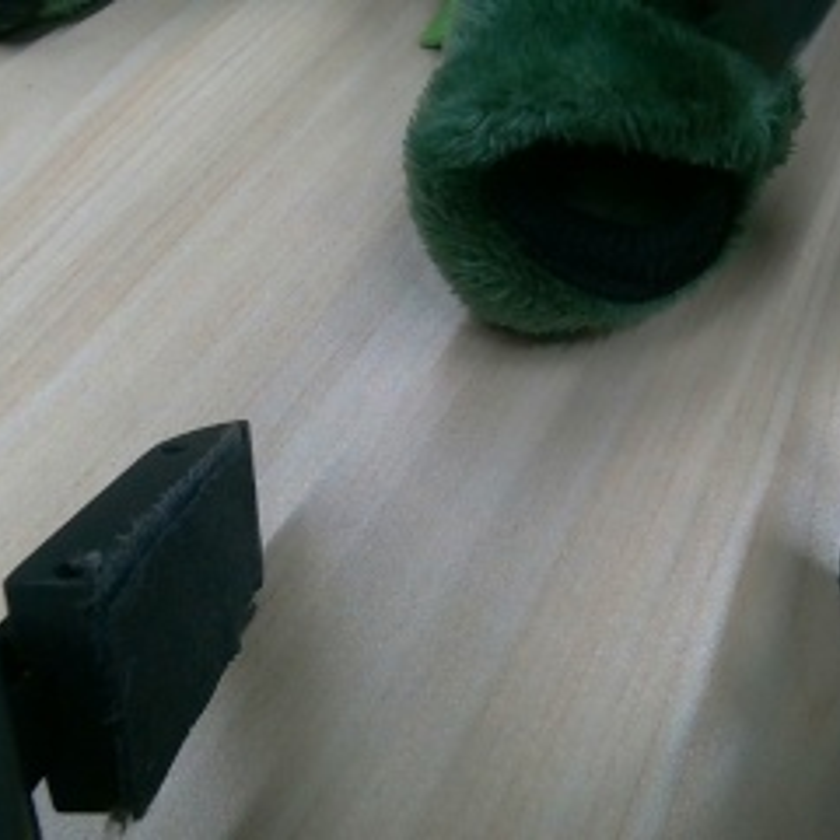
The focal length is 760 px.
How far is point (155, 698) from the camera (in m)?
0.065
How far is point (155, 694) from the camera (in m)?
0.065
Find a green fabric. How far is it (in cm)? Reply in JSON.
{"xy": [572, 75], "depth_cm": 8.8}
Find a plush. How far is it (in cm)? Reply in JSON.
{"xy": [607, 113], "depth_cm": 9.0}
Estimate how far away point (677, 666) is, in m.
0.099
